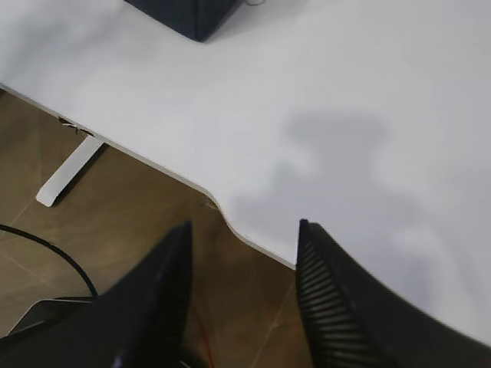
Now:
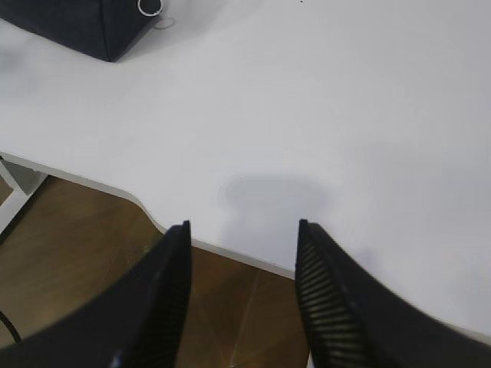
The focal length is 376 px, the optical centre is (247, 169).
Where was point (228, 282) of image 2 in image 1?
hidden
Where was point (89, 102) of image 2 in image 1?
[175, 85]
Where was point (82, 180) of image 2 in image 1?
[164, 169]
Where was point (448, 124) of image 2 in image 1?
out of view
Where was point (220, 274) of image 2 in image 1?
hidden
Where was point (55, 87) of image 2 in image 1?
[144, 65]
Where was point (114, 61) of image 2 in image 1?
[203, 41]
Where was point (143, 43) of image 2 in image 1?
[234, 20]
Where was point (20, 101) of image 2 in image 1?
[111, 77]
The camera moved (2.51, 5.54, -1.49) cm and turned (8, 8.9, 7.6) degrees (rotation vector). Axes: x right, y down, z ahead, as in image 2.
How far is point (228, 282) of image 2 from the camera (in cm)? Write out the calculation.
In image 1: hidden, so can't triangulate
Depth ≈ 113.4 cm
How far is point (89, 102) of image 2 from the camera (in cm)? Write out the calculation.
In image 1: (175, 85)
Lens distortion: small
Without the rotation = (175, 85) rotated by (-8, -8.9, -7.6) degrees = (107, 151)
Parallax in y = 151 - 102 = 49 px
Pixels from centre = 151 - 169 = -18 px
Depth = (focal length * move down - pixels from centre * move ahead) / parallax = (376 * 5.54 - (-18) * (-1.49)) / 49 = (2083.04 - 26.82) / 49 = 2056.22 / 49 = 42.0 cm
